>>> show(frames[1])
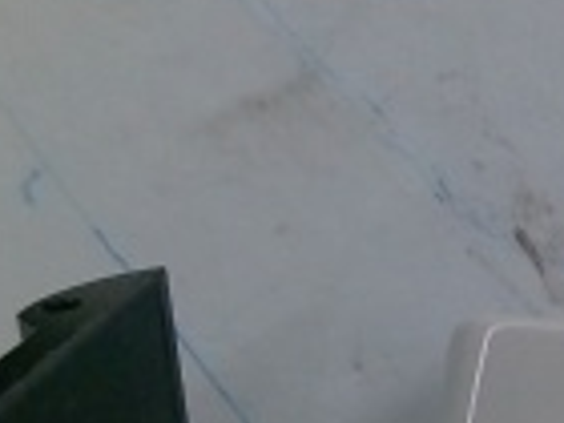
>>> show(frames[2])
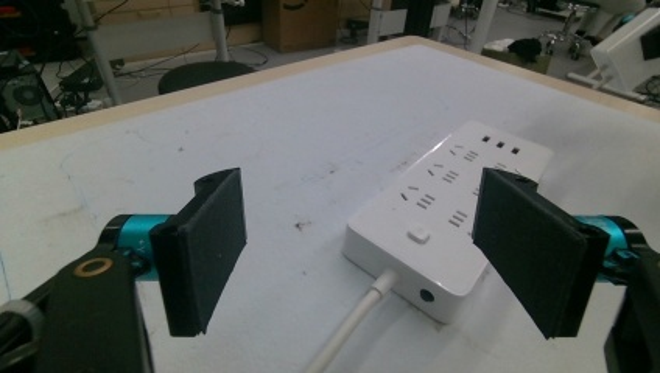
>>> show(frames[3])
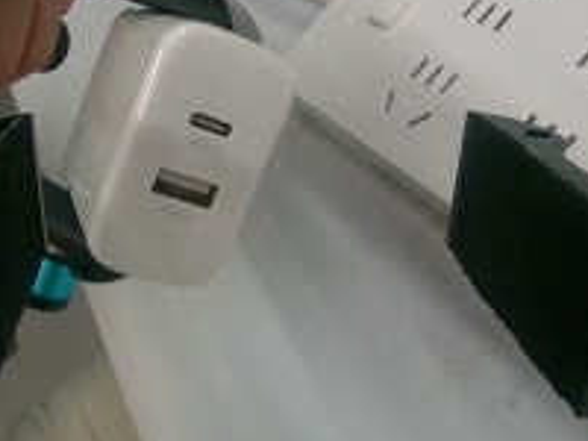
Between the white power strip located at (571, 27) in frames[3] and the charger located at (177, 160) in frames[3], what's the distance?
0.137 metres
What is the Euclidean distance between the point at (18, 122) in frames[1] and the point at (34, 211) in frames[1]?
0.023 metres
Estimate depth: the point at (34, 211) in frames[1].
0.182 metres
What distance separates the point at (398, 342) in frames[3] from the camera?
0.216 metres
